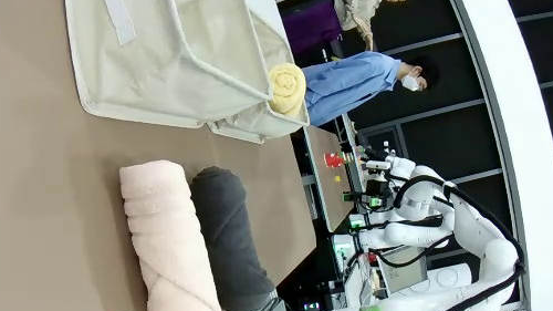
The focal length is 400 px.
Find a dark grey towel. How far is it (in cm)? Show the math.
Pixel: (243, 286)
Edge pixels: (213, 167), (250, 310)
Span in the image = sqrt((250 - 213)^2 + (310 - 167)^2) = 148 px
Physical span: about 20.5 cm
Depth = focal length * physical span / span in the image = 400 * 20.5 / 148 = 55.4 cm
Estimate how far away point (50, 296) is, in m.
0.31
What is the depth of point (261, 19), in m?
0.76
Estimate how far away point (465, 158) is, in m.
3.77
